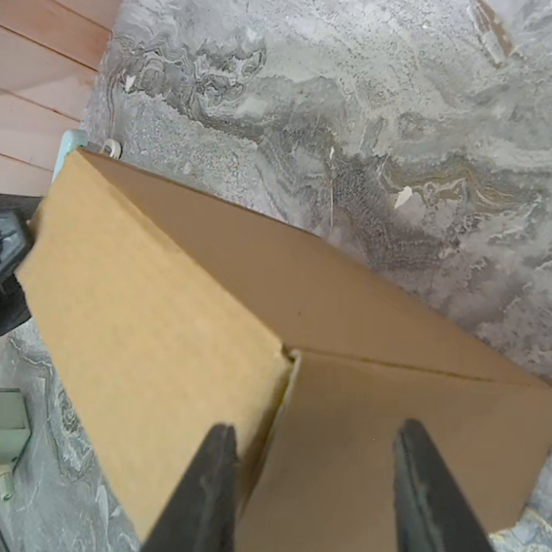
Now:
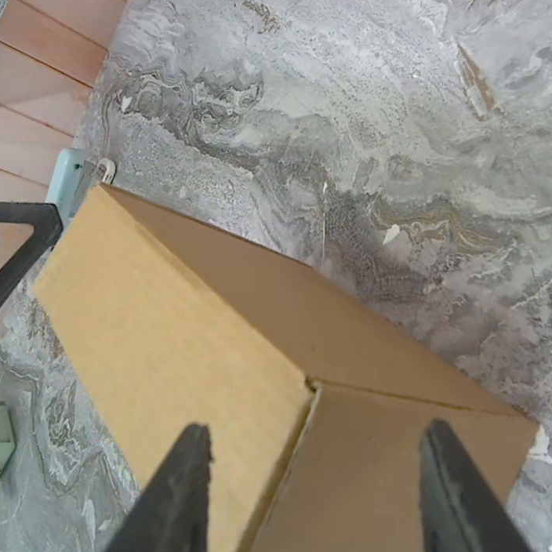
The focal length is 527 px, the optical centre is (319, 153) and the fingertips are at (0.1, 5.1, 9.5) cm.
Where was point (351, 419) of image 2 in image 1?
[339, 392]
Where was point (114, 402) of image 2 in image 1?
[82, 381]
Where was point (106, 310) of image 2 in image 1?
[77, 280]
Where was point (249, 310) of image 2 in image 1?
[225, 274]
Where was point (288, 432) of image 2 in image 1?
[263, 408]
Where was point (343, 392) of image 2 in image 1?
[329, 361]
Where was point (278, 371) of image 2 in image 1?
[252, 339]
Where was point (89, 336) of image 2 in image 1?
[61, 310]
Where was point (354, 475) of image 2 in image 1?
[353, 450]
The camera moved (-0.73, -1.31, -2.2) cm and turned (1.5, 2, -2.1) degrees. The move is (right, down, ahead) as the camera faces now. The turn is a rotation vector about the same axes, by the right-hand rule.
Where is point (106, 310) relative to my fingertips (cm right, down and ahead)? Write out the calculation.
Same point in image 1: (77, 280)
Lens distortion: small
Without the rotation = (77, 280) rotated by (-1.5, -2, 2.1) degrees = (48, 287)
Parallax in x = 48 - 106 = -58 px
Pixels from centre = 48 - 319 = -271 px
Depth = (focal length × move right - pixels from centre × move ahead) / parallax = (527 × (-0.73) - (-271) × (-2.2)) / (-58) = (-384.71 - 596.2) / (-58) = -980.91 / (-58) = 16.9 cm
Right of the camera ≈ -6.8 cm
Down from the camera ≈ 4.7 cm
Offset = (right, down, depth) - fingertips = (-6.8, 4.7, 16.9) - (0.1, 5.1, 9.5) = (-6.9, -0.4, 7.4) cm
If I closed now, would that point be between the fingertips? no
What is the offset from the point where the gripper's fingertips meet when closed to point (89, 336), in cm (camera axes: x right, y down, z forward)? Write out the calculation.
Same point in image 1: (61, 310)
Lens distortion: small
Without the rotation = (61, 310) rotated by (-1.5, -2, 2.1) degrees = (30, 318)
Parallax in x = 30 - 89 = -59 px
Pixels from centre = 30 - 319 = -289 px
Depth = (focal length × move right - pixels from centre × move ahead) / parallax = (527 × (-0.73) - (-289) × (-2.2)) / (-59) = (-384.71 - 635.8) / (-59) = -1020.51 / (-59) = 17.3 cm
Right of the camera ≈ -7.5 cm
Down from the camera ≈ 5.6 cm
Offset = (right, down, depth) - fingertips = (-7.5, 5.6, 17.3) - (0.1, 5.1, 9.5) = (-7.6, 0.5, 7.8) cm
If I closed now, would that point be between the fingertips? no
